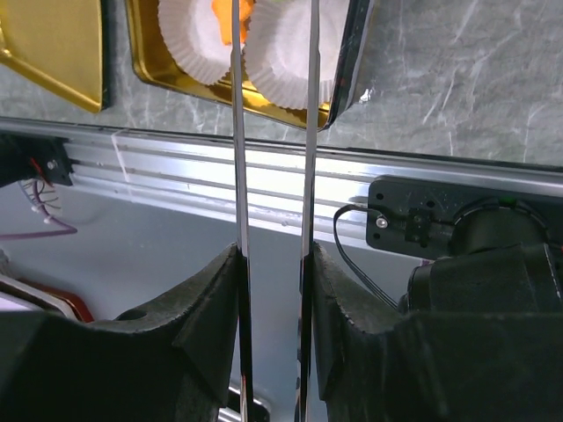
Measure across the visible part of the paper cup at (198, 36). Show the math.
Real span ≈ 4.5 cm
Opposite edges: (168, 49), (218, 28)
Apparent span = √((218 - 168)² + (49 - 28)²) = 54 px
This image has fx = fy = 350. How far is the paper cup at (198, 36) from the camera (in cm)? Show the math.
Depth = focal length · real span / apparent span = 350 · 4.5 / 54 = 29.2 cm
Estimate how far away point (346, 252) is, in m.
0.344
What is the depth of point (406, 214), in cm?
29.0
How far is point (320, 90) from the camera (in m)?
0.264
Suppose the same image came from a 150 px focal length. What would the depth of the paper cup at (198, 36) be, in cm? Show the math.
Depth = focal length · real span / apparent span = 150 · 4.5 / 54 = 12.5 cm
